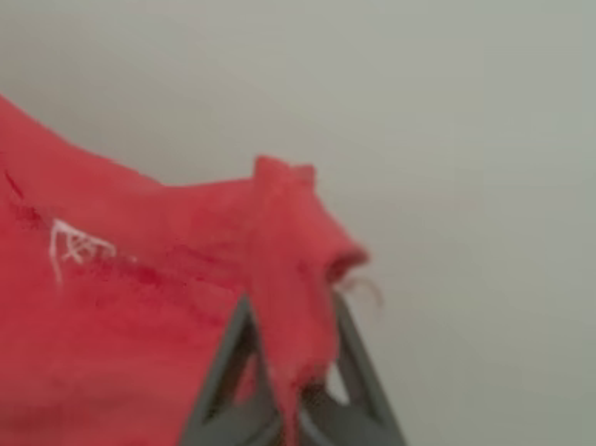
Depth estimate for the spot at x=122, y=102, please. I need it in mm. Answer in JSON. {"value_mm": 316}
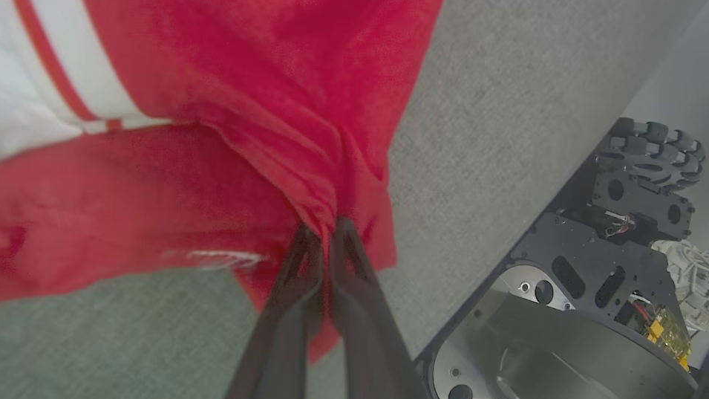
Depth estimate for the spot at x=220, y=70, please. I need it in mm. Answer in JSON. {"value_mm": 95}
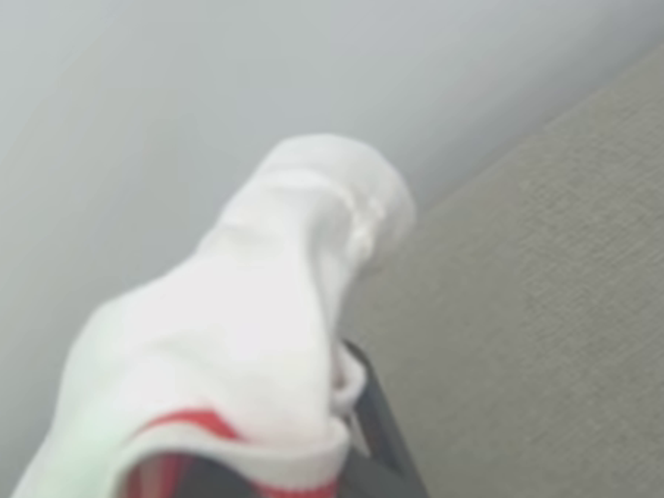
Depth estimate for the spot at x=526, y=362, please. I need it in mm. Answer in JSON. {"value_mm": 314}
